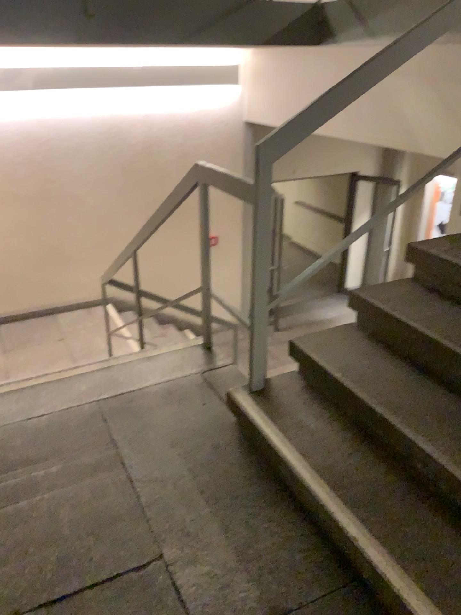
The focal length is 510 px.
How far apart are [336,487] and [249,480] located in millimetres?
364

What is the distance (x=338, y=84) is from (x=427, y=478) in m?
1.25

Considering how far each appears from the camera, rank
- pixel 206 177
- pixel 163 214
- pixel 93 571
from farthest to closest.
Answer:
pixel 163 214, pixel 206 177, pixel 93 571

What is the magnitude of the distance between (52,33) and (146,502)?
3613 mm

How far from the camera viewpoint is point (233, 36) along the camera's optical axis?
418 cm

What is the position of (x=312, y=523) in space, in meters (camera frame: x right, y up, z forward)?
(0.26, -0.71, 1.64)

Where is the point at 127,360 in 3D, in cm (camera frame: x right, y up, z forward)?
(-51, -29, 254)

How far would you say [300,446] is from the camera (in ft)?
5.70

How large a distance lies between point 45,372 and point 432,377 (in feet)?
5.56

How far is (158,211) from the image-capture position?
2.69m

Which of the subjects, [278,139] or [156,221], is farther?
[156,221]

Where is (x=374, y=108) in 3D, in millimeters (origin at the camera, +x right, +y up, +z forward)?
(1296, 1720, 4594)

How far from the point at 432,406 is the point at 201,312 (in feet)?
3.63

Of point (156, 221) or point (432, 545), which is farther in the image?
point (156, 221)

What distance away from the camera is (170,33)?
4.04 metres

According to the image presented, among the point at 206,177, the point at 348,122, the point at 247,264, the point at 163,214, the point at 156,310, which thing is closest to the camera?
the point at 247,264

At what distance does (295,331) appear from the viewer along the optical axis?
2168 mm

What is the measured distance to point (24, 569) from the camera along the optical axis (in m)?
1.50

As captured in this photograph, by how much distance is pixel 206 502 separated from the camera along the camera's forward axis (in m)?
1.73

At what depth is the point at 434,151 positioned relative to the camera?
4.27 metres

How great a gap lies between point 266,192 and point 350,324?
805 millimetres

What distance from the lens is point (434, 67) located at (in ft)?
13.5

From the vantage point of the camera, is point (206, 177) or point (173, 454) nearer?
point (173, 454)
